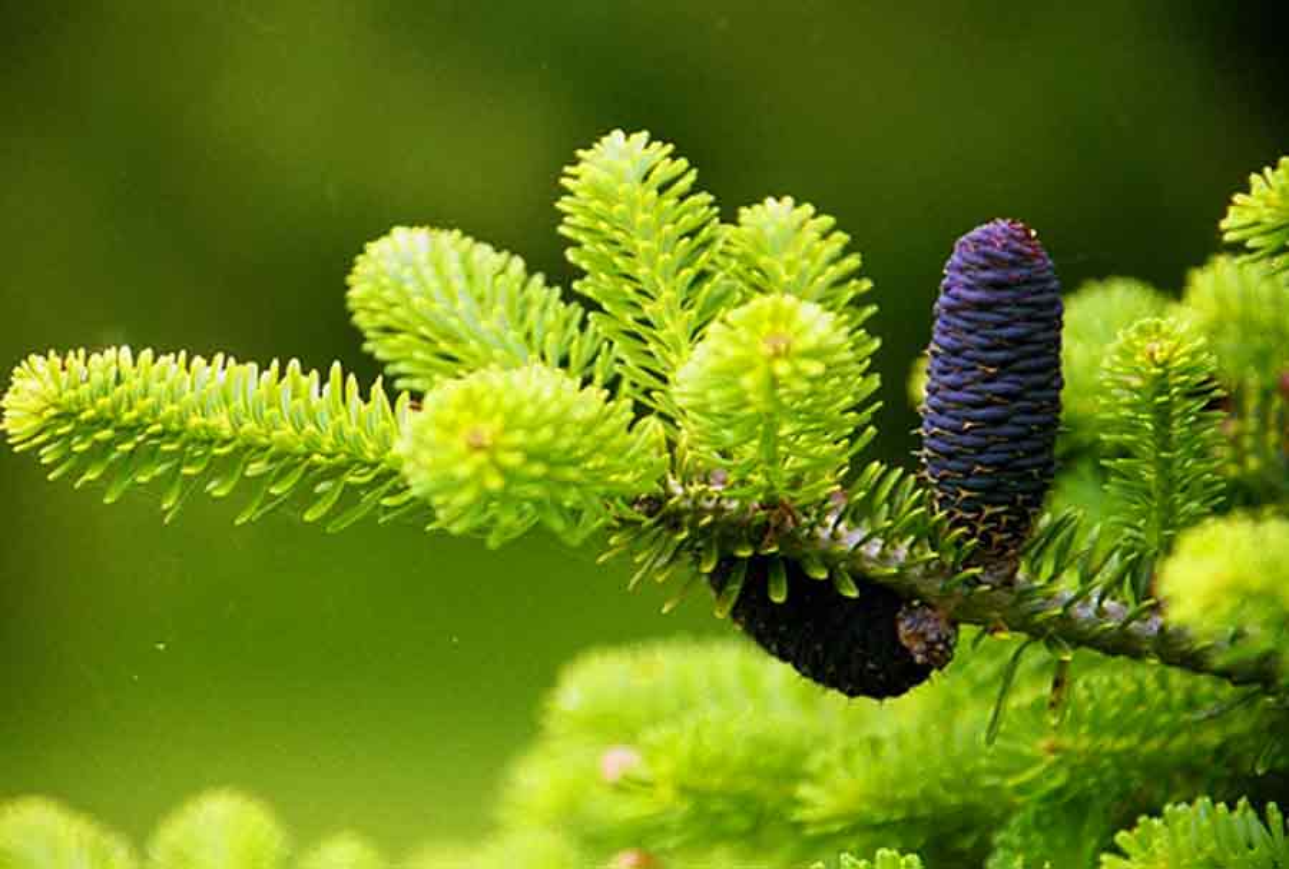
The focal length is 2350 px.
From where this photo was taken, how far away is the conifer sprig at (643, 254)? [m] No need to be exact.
0.44
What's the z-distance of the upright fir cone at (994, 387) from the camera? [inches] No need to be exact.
16
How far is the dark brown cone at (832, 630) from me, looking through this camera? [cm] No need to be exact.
42
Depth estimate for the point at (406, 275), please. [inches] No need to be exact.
18
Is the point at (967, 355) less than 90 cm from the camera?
yes
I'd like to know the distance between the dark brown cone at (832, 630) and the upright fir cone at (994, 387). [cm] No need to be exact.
5
